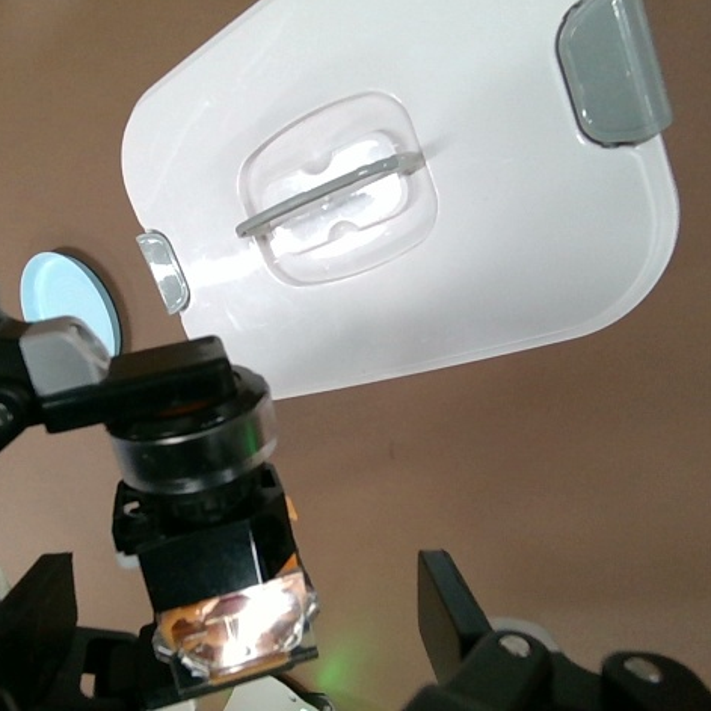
The sideways and vertical offset from the gripper's axis to the orange switch at pixel (193, 447) is 0.7 in to the left and 1.1 in up.
By my estimate, the orange switch at pixel (193, 447) is 7.1 in from the camera.
